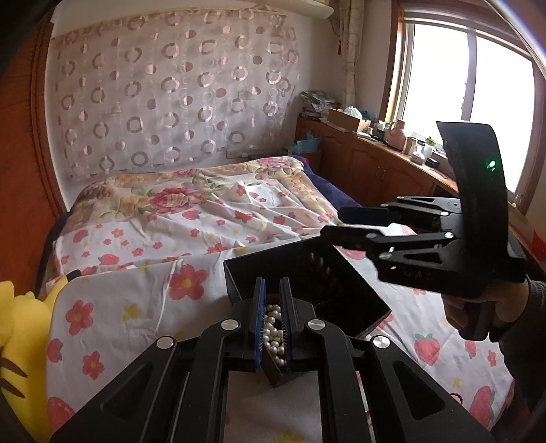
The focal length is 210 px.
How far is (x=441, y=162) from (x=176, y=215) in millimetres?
1776

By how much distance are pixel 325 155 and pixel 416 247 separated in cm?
186.8

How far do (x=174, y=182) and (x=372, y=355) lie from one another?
115.6 cm

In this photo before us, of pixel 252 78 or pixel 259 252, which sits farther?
pixel 252 78

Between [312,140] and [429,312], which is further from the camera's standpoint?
[312,140]

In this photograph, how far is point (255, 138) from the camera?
1914mm

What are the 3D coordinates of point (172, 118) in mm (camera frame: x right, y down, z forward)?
(-860, -969, 1457)

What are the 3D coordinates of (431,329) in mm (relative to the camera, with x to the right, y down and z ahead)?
(225, 138, 208)

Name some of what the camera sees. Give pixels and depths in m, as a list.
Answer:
- flower-printed bed sheet [137,307]: 0.204 m
- black open-topped rectangular box [341,273]: 0.231 m

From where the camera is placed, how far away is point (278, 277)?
0.812ft

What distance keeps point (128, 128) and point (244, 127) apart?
107.9 centimetres

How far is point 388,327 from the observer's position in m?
0.216

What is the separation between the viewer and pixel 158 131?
1462mm

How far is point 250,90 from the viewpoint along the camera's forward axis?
5.227ft

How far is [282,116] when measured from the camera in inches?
73.77

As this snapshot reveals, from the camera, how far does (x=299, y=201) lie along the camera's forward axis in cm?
97.1

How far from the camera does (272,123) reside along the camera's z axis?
1.884 meters

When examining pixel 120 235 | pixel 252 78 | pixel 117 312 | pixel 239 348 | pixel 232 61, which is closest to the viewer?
pixel 239 348
